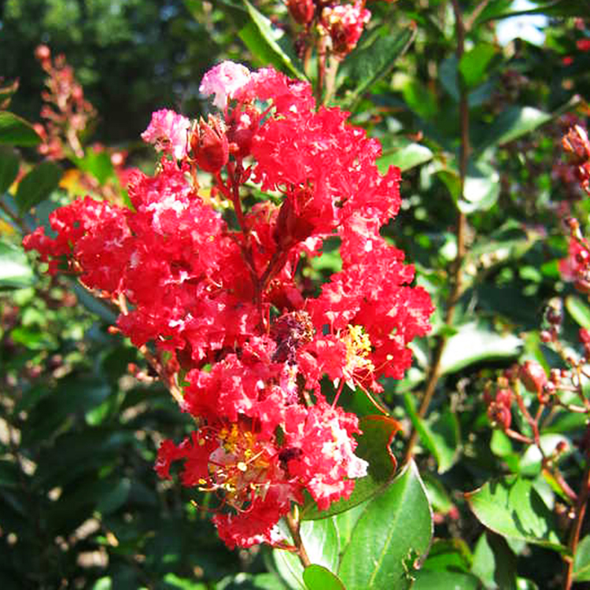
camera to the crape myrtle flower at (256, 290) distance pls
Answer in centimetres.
23.7 cm

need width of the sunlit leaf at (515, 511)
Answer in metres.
0.016 m

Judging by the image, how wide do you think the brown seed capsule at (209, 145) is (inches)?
0.3 in

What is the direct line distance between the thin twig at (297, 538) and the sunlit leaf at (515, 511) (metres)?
0.076 m

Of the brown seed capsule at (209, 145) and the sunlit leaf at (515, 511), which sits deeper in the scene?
The sunlit leaf

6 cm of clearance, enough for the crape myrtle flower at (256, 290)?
No

